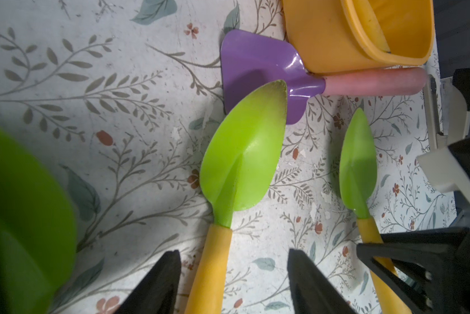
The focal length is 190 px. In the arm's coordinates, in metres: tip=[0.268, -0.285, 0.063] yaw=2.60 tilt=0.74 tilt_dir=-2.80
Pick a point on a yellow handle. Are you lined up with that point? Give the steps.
Yellow handle: pixel (204, 305)
Where the gripper would land, going straight down: (197, 232)
Gap right in the picture: about -0.002 m
Gap up in the picture: about -0.035 m
Picture right, in the arm's axes = (cos(yaw), sin(yaw)) = (cos(2.60), sin(2.60)) = (-0.857, 0.516)
Picture up, in the arm's axes = (-sin(yaw), cos(yaw)) = (-0.516, -0.857)
Move = gap right * picture right + gap up * picture up = -0.002 * (-0.857, 0.516) + (-0.035) * (-0.516, -0.857) = (0.020, 0.029) m
Goal = tip + move = (0.268, -0.285) + (0.020, 0.029) = (0.288, -0.256) m
Length of the move = sqrt(0.020^2 + 0.029^2) = 0.035 m
Lined up (within 0.02 m)? 0.035 >= 0.02, so no
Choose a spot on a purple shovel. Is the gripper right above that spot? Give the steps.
Purple shovel: pixel (258, 59)
Where the gripper would land, going straight down: (197, 232)
Gap right in the picture: about 0.050 m
Gap up in the picture: about 0.130 m
Picture right, in the arm's axes = (cos(yaw), sin(yaw)) = (cos(2.60), sin(2.60)) = (-0.857, 0.516)
Picture up, in the arm's axes = (-sin(yaw), cos(yaw)) = (-0.516, -0.857)
Move = gap right * picture right + gap up * picture up = 0.050 * (-0.857, 0.516) + 0.130 * (-0.516, -0.857) = (-0.110, -0.086) m
Goal = tip + move = (0.268, -0.285) + (-0.110, -0.086) = (0.158, -0.371) m
Length of the move = sqrt((-0.110)^2 + (-0.086)^2) = 0.140 m
Lined up (within 0.02 m)? 0.140 >= 0.02, so no
